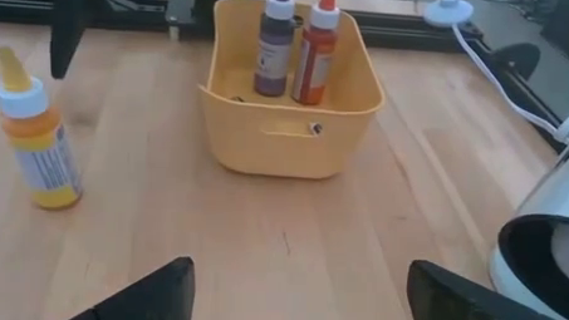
<question>Suppose the purple bottle at (273, 42) was accidentally set down in the yellow-orange dropper bottle at (34, 134)'s spot. To return it, should it go left or right in this view?</question>
<answer>right</answer>
<question>Pulled directly away from the camera, would the purple bottle at (273, 42) lead the way ahead of the yellow-orange dropper bottle at (34, 134)?</question>
<answer>yes</answer>
<question>Bucketing x into two bins where bin 0 is the right half, which does the yellow-orange dropper bottle at (34, 134) fall in, column 0 or column 1?</question>
<answer>column 1</answer>
<question>If the purple bottle at (273, 42) and the yellow-orange dropper bottle at (34, 134) were towed in a line straight toward the camera, would the purple bottle at (273, 42) be in front?</question>
<answer>no</answer>
